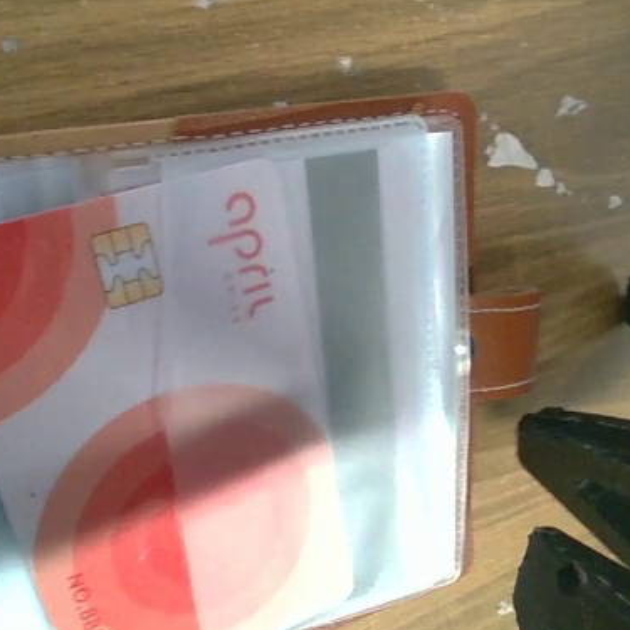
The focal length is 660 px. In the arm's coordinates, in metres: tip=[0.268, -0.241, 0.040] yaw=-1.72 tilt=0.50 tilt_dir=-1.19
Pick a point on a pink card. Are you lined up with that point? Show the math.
Pink card: pixel (131, 346)
Going straight down, the gripper lands at: (201, 520)
Gap right in the image ≈ -0.011 m
Gap up in the image ≈ 0.032 m
Image right, in the arm's axes = (cos(yaw), sin(yaw)) = (cos(-1.72), sin(-1.72)) = (-0.149, -0.989)
Image up, in the arm's axes = (-sin(yaw), cos(yaw)) = (0.989, -0.149)
Move = gap right × image right + gap up × image up = -0.011 × (-0.149, -0.989) + 0.032 × (0.989, -0.149) = (0.033, 0.006) m
Target = tip + move = (0.268, -0.241) + (0.033, 0.006) = (0.301, -0.235) m
Length of the move = √(0.033² + 0.006²) = 0.034 m
Lined up (within 0.02 m)? 0.034 ≥ 0.02, so no
